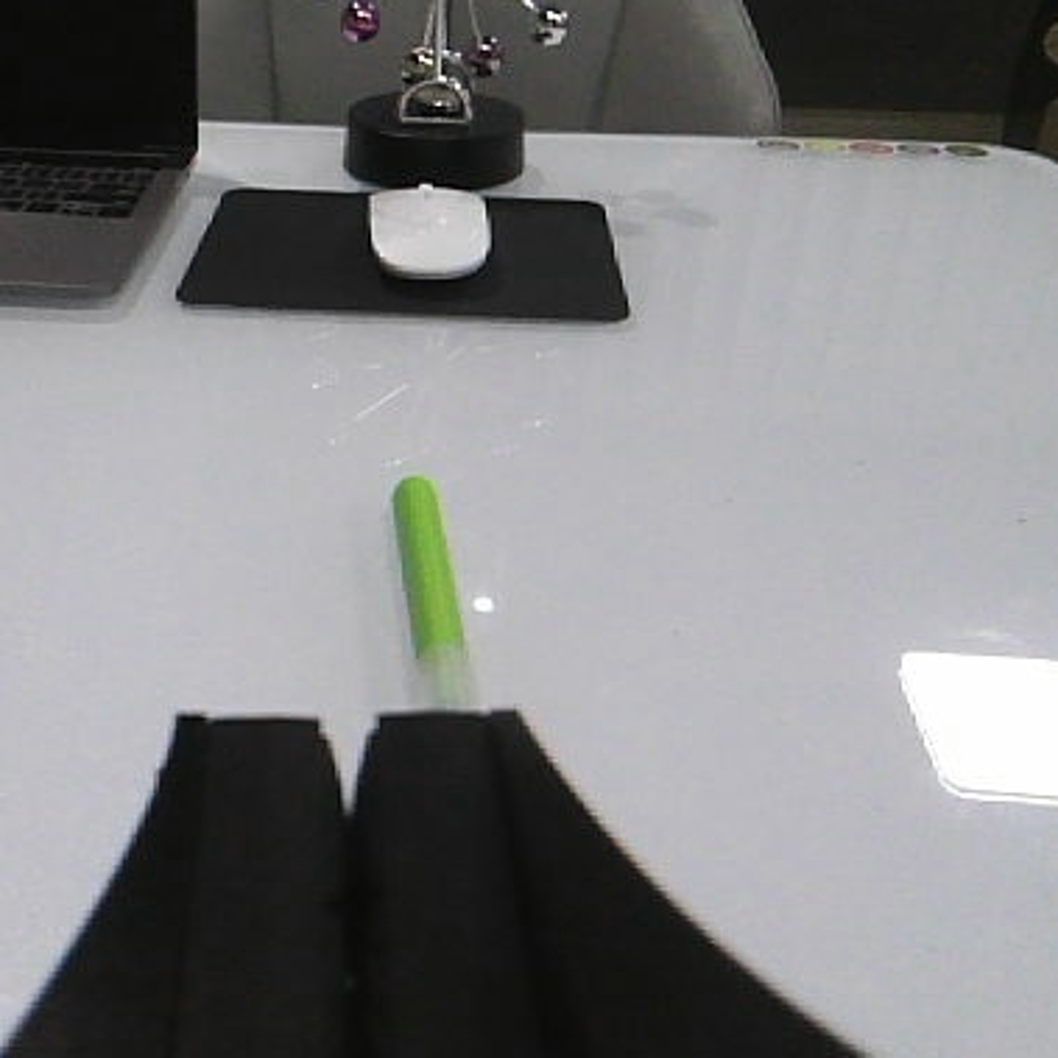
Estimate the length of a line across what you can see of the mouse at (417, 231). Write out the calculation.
True span ≈ 5.6 cm
Endpoints: (369, 231), (487, 231)
Span in the image = 487 - 369 = 118 px
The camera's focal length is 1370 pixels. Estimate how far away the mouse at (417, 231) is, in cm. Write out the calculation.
Depth = focal length · true span / span in the image = 1370 · 5.6 / 118 = 65.0 cm
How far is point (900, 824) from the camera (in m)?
0.347
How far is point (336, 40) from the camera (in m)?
1.035
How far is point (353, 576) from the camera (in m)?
0.440
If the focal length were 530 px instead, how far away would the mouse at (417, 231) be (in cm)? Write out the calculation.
Depth = focal length · true span / span in the image = 530 · 5.6 / 118 = 25.2 cm
